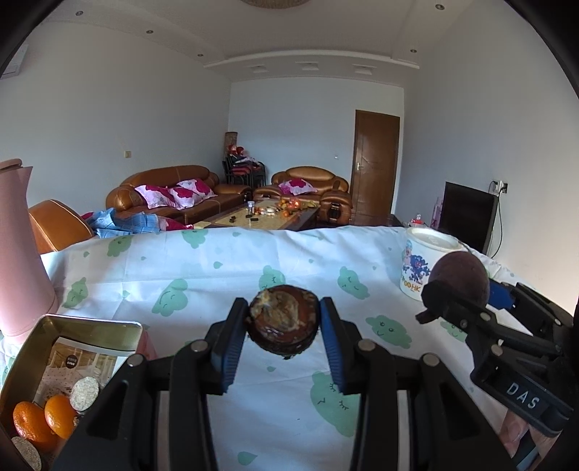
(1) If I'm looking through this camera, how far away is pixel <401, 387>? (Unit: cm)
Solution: 6.1 cm
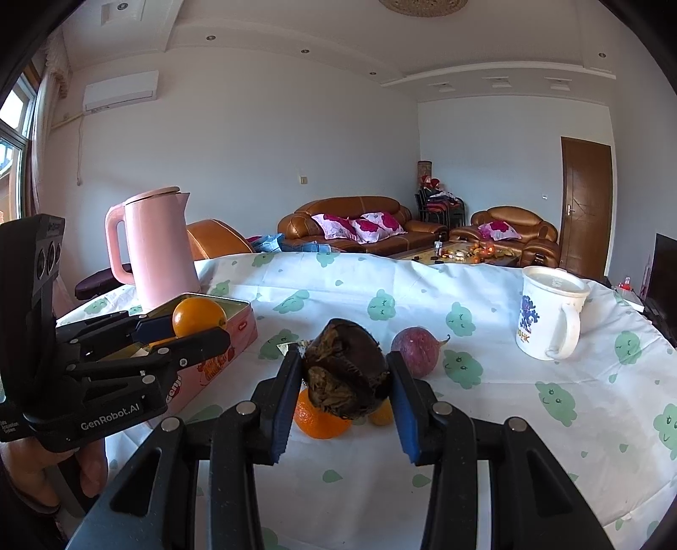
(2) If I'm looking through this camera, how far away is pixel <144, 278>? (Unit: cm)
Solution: 38.1 cm
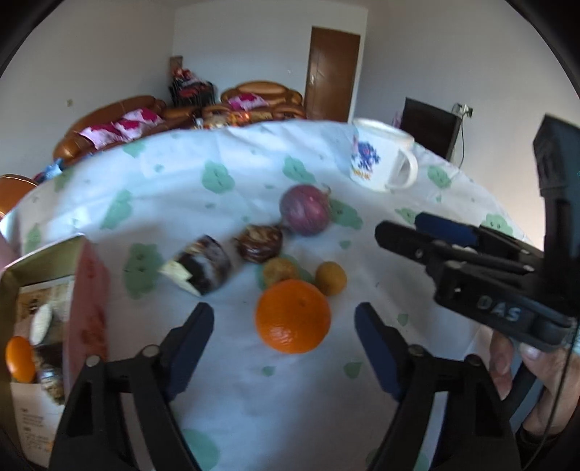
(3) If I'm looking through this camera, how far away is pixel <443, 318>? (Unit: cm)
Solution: 15.3 cm
